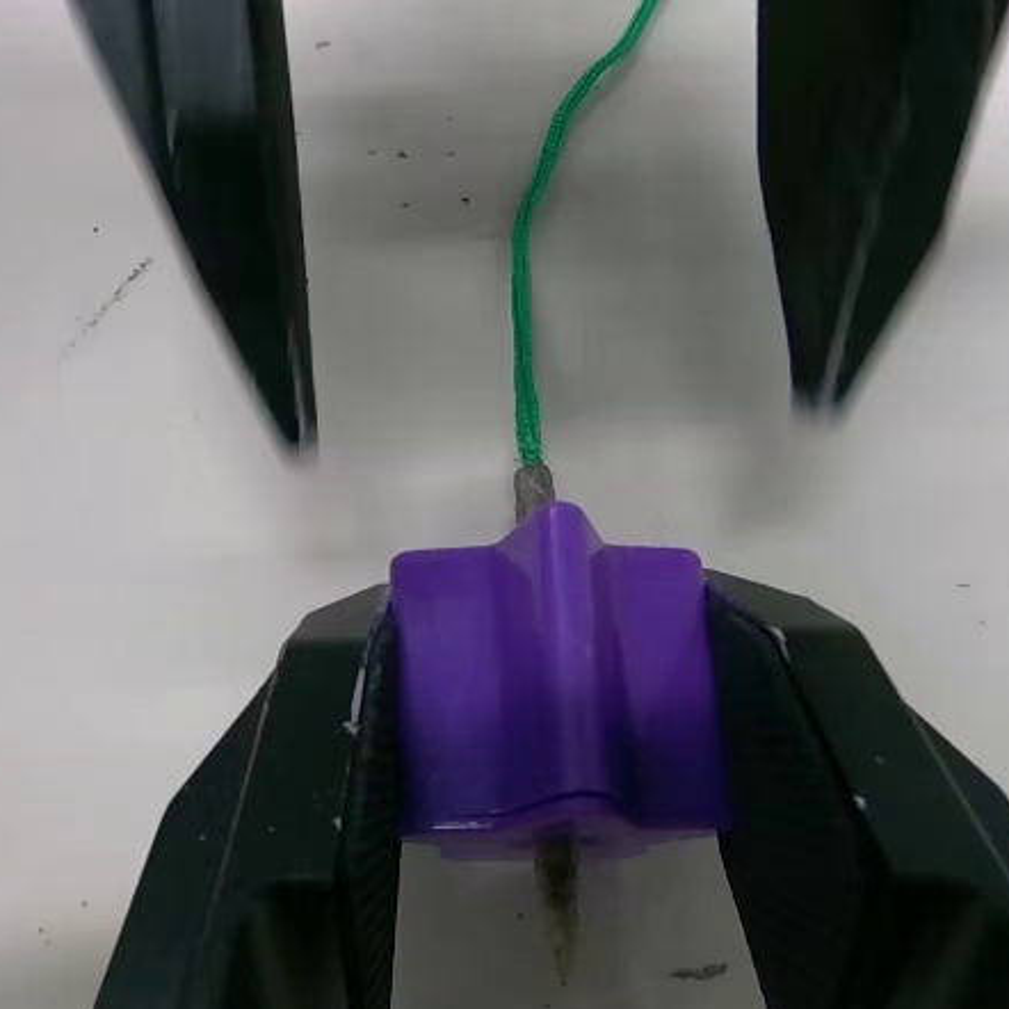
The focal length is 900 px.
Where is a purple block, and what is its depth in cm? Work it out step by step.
Location: (555, 685)
Edges: (546, 505), (566, 833)
Span in the image = √((566 − 546)² + (833 − 505)²) = 329 px
Real span ≈ 2.9 cm
Depth = focal length × real span ÷ span in the image = 900 × 2.9 ÷ 329 = 7.9 cm
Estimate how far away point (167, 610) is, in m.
0.108
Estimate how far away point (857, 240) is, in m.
0.084
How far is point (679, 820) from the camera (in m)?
0.078
